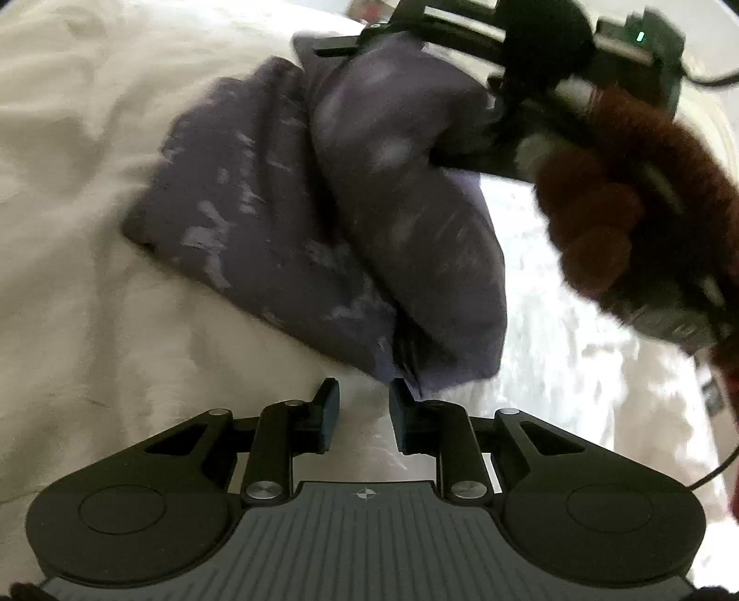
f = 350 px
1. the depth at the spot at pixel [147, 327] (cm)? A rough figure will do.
Its depth is about 13 centimetres.
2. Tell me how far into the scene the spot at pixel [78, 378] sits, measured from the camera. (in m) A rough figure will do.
0.10 metres, roughly.
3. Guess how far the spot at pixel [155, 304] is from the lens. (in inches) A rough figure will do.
About 5 inches from the camera.
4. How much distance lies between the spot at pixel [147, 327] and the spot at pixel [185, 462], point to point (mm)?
93 millimetres
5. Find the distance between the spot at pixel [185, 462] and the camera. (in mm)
Looks like 64 millimetres.
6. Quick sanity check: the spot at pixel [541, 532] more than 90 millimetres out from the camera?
no
